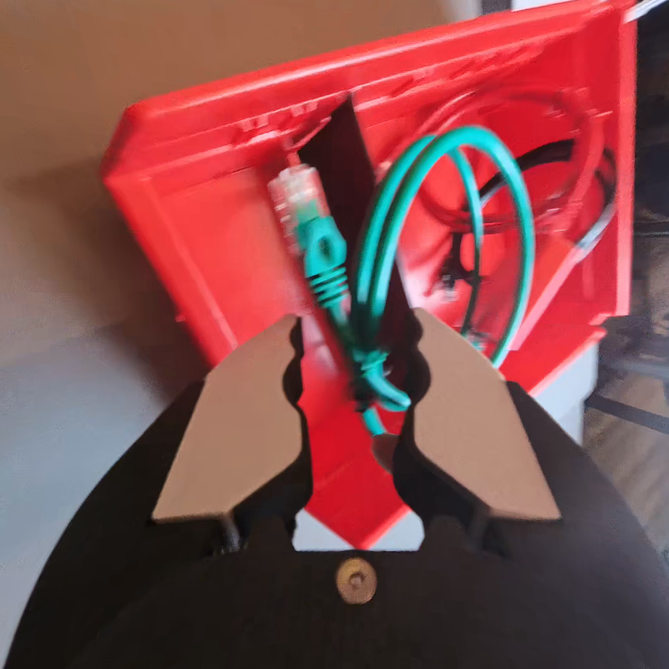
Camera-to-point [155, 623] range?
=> 4.7 centimetres
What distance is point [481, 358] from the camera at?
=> 9.8 centimetres
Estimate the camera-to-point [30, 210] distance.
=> 17.5 centimetres
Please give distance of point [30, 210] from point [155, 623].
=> 20.0 centimetres
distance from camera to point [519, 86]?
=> 22.0 centimetres
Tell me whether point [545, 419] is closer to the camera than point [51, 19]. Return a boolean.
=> true
